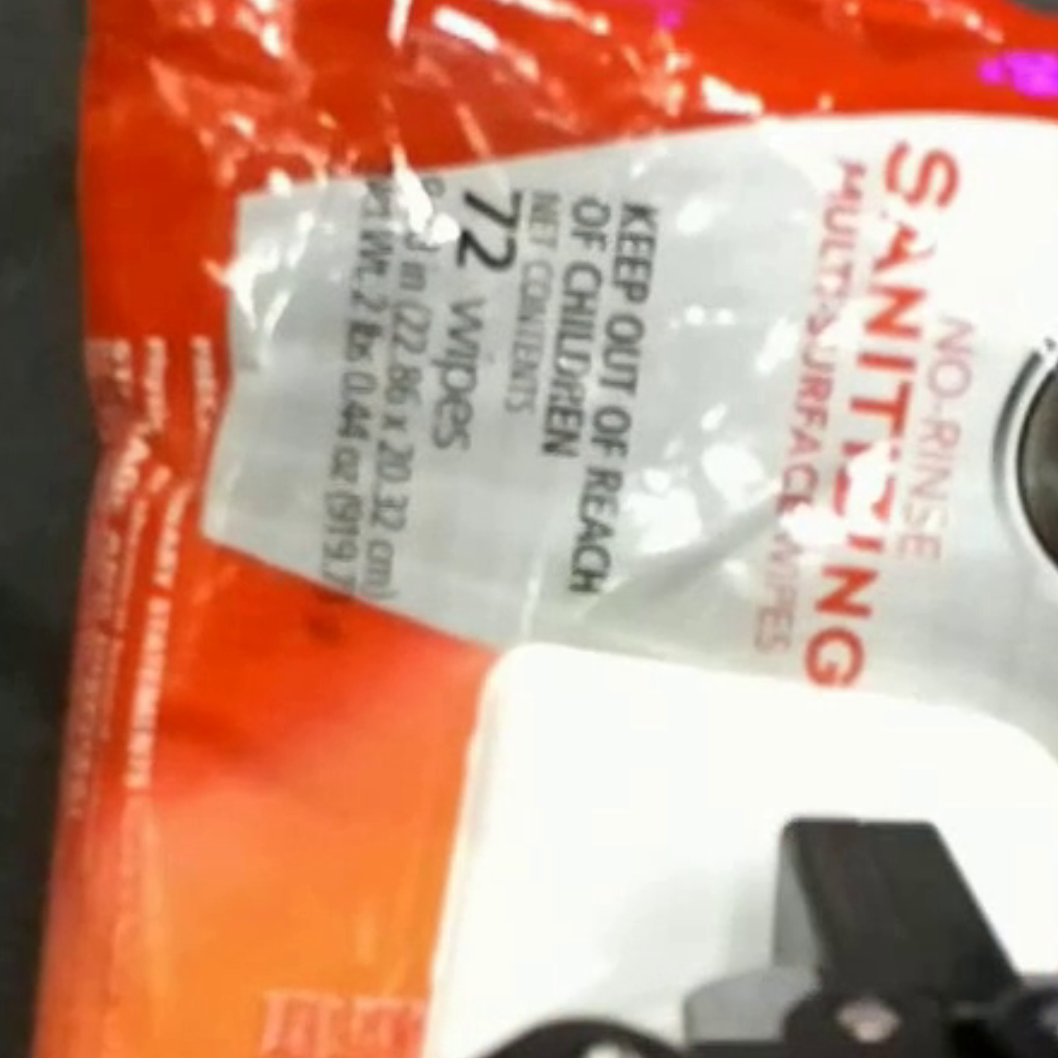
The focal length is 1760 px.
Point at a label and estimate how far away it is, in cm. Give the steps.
Position in the image: (739, 397)
Endpoints: (666, 658), (848, 118)
Apparent span = sqrt((848 - 666)^2 + (658 - 118)^2) = 570 px
Actual span ≈ 5.7 cm
Distance from the camera = focal length * actual span / apparent span = 1760 * 5.7 / 570 = 17.6 cm
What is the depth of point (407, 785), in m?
0.18
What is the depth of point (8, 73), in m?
0.20
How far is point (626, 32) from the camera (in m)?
0.18
